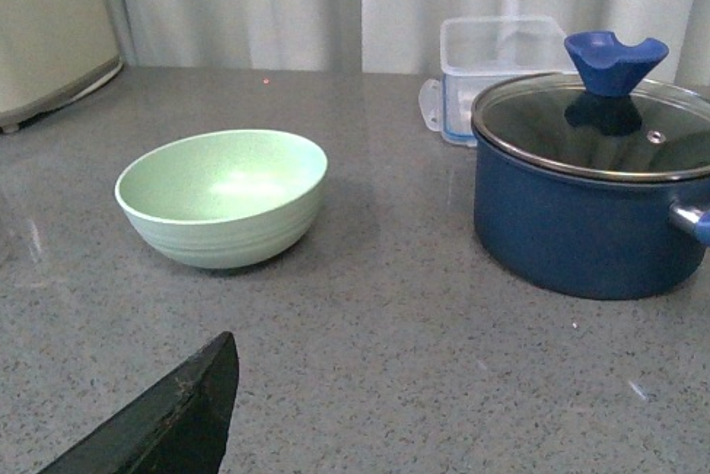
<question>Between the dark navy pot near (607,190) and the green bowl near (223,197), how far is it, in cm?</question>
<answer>28.1 centimetres</answer>
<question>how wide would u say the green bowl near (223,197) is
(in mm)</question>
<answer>125 millimetres</answer>
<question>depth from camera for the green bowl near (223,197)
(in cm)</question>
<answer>44.2 centimetres</answer>
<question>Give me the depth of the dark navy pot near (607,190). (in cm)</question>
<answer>31.7 centimetres</answer>
